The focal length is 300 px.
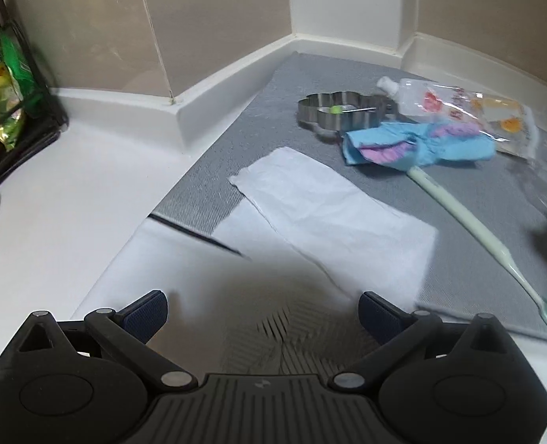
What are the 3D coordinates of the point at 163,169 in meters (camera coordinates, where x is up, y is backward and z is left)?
(0.051, -0.269, 0.106)

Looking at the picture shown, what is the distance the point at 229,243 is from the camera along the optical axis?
0.648 ft

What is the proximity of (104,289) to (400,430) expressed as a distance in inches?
7.72

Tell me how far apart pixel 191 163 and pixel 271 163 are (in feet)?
0.263

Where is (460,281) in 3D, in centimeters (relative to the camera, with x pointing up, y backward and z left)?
(-4.0, -16.6, -12.6)

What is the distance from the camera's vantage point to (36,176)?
0.307 metres

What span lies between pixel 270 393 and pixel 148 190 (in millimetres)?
238

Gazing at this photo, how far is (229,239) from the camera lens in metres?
0.199

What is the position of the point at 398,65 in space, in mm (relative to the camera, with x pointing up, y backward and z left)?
(195, -308, -158)

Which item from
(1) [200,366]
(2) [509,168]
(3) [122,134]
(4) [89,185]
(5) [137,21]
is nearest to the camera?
(1) [200,366]

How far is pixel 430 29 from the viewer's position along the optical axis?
13.94 inches

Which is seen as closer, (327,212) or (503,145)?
(327,212)

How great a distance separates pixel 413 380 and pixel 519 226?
222 mm

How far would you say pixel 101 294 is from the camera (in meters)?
0.174

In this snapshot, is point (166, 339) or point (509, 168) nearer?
point (166, 339)

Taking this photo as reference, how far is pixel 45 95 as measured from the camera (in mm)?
326

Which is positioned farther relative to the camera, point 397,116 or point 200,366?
point 397,116

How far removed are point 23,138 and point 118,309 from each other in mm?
386

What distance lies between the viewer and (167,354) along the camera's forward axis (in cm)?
14.7

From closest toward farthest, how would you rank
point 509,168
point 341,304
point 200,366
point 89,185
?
1. point 200,366
2. point 341,304
3. point 509,168
4. point 89,185

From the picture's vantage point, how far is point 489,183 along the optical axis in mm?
218

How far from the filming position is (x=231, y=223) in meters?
0.208

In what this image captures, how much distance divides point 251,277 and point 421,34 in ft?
1.524
